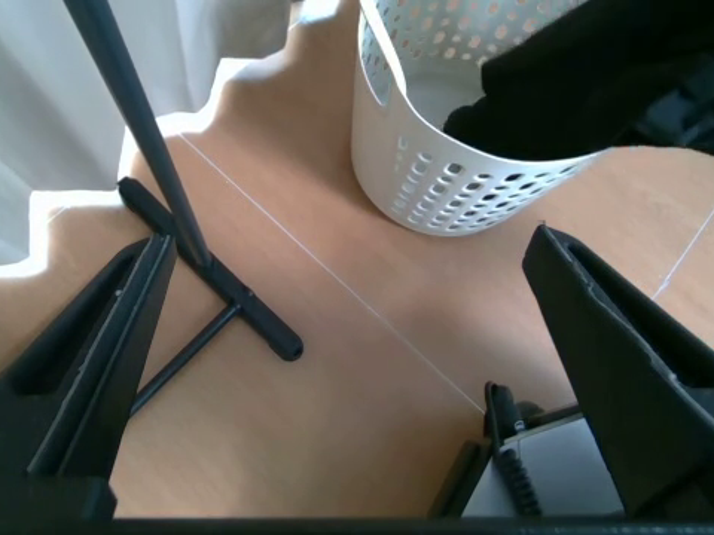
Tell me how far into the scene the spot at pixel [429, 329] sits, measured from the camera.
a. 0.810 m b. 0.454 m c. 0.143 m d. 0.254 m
a.

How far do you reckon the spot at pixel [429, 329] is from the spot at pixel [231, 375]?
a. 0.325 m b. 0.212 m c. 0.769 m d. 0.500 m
a.

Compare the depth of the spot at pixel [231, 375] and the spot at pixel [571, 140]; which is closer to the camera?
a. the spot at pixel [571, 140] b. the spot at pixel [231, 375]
a.

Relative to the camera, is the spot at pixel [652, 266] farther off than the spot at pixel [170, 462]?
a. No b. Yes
b.

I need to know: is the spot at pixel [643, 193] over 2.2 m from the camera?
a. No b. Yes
a.

